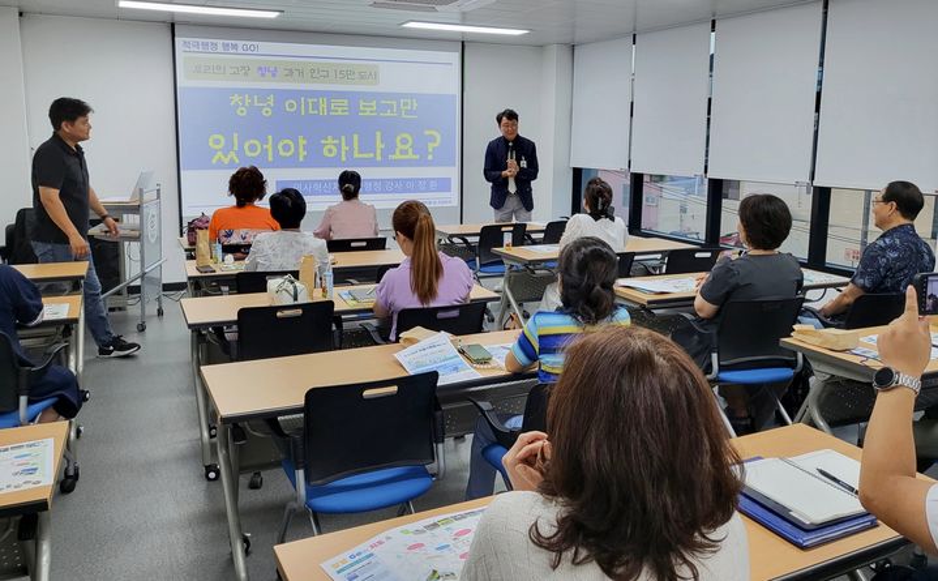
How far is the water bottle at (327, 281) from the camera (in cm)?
395.7
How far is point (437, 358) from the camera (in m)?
2.842
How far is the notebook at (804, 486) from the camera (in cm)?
177.1
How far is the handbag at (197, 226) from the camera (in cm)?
561.3
